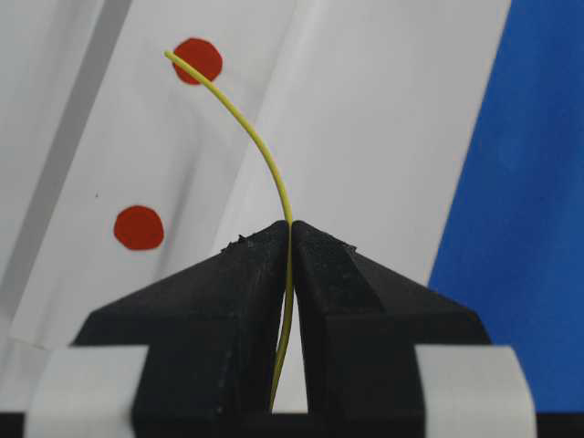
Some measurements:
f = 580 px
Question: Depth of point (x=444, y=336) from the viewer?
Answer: ~7.3 cm

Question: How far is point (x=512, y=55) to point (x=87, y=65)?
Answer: ~17.5 cm

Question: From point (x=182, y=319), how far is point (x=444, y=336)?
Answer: ~3.3 cm

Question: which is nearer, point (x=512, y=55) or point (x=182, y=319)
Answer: Point (x=182, y=319)

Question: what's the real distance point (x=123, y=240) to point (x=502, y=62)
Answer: ~17.4 cm

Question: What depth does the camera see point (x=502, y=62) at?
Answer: ~24.9 cm

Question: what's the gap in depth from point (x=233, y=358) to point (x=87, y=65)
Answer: ~13.6 cm

